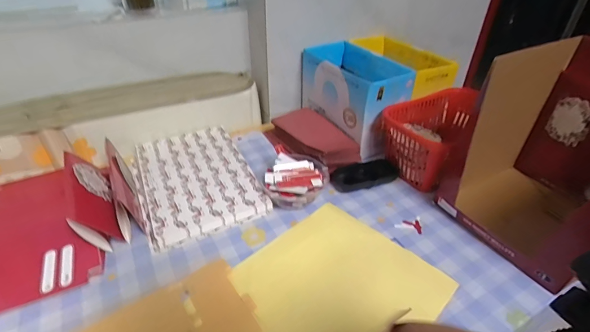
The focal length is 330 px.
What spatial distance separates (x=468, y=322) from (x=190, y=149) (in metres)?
0.517

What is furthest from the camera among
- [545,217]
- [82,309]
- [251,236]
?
[545,217]

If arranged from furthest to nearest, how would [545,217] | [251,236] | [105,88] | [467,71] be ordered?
[467,71]
[105,88]
[545,217]
[251,236]

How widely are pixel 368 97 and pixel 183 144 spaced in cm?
36.1

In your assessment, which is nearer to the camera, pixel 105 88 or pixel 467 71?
pixel 105 88

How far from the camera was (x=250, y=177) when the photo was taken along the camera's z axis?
0.562 metres

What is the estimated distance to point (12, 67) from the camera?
560 millimetres

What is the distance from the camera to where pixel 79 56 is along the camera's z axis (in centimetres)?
61.3

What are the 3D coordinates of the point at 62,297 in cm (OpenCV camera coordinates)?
(-28.4, 16.0, 40.5)

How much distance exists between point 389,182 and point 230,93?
362mm

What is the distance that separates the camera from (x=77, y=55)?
0.610 metres

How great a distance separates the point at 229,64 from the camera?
74.7 centimetres

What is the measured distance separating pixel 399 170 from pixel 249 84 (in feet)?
1.154

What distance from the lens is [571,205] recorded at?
512 millimetres

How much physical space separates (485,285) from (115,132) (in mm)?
645

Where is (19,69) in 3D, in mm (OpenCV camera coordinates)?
(-470, -165, 566)

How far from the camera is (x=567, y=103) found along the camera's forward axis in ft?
1.671

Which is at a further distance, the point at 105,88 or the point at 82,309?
the point at 105,88

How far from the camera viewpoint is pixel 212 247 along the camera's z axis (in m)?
0.472

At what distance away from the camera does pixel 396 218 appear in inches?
20.60

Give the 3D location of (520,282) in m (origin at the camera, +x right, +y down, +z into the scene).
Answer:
(0.294, 0.151, 0.432)

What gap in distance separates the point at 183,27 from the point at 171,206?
0.398 meters

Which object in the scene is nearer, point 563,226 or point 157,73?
point 563,226
